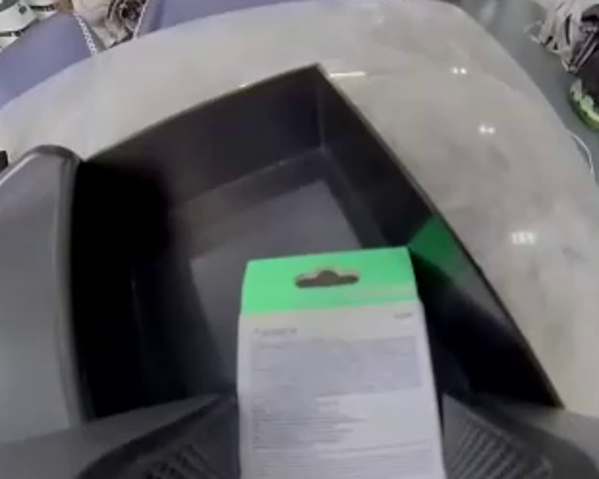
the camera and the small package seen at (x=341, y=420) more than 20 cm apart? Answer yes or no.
No
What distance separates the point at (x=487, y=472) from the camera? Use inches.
2.1 in
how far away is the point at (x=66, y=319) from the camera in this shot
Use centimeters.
8.2 cm
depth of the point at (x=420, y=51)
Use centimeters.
21.5 cm
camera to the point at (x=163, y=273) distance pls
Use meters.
0.150 m
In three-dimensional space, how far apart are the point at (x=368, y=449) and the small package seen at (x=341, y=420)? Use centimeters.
1.3 cm
